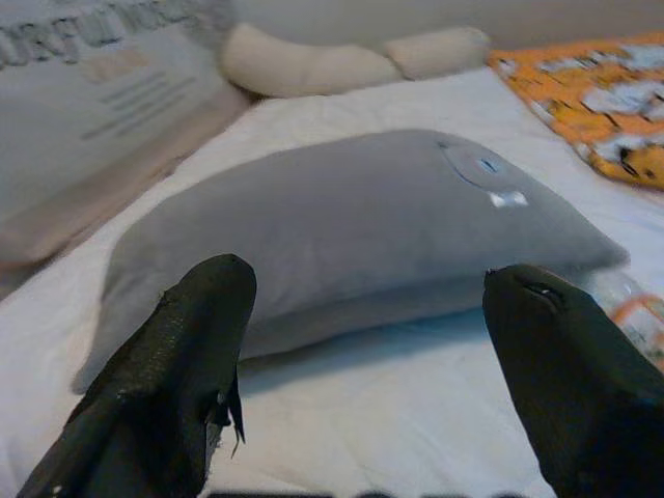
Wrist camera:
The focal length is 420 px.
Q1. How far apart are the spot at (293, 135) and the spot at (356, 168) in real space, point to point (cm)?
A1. 59.0 cm.

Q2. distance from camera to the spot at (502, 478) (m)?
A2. 0.283 m.

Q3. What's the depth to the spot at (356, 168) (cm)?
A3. 36.1 cm.

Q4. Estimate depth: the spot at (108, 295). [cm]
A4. 33.9 cm.

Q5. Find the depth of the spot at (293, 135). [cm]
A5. 91.2 cm.

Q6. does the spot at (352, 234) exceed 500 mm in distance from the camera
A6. No.

